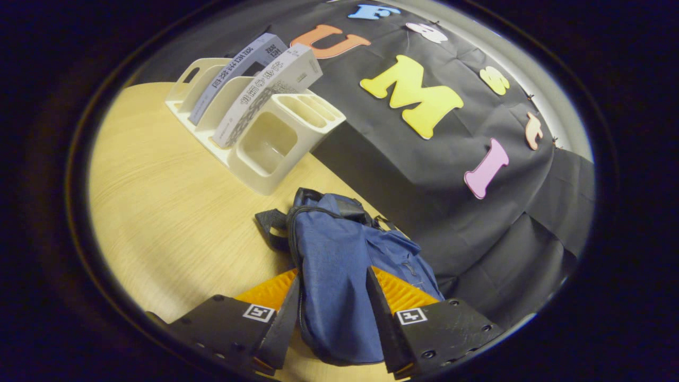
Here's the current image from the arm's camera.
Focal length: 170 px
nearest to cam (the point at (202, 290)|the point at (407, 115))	point at (202, 290)
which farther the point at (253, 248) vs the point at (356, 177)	point at (356, 177)
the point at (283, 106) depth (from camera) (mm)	209
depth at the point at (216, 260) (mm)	150
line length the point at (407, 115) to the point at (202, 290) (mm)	765
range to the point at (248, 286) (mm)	156
